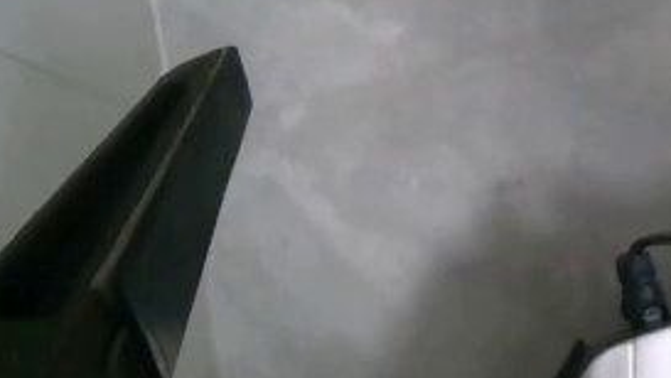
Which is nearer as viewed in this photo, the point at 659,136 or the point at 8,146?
the point at 8,146

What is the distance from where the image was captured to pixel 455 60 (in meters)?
0.719

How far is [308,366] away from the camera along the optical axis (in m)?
0.722

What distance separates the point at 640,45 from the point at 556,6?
84mm

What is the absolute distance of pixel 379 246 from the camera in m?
0.718

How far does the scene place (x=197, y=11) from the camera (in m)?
0.768

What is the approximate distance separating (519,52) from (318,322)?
296 mm

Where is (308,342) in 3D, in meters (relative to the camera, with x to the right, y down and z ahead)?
(-0.021, 0.131, 0.723)

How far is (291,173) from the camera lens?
74.0cm

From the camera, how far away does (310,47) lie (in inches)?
29.44

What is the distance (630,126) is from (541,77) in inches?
3.55

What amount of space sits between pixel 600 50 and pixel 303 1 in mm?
278

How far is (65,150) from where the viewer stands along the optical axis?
1.988 feet

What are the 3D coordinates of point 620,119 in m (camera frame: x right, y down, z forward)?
(0.249, -0.060, 0.679)

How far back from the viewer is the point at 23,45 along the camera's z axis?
57.6cm

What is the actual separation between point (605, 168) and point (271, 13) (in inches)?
13.28

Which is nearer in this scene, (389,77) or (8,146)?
(8,146)

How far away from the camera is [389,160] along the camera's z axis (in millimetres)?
722

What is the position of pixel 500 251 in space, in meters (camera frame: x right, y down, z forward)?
(0.142, 0.055, 0.694)

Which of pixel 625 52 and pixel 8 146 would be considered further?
pixel 625 52

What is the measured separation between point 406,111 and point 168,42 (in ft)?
0.753
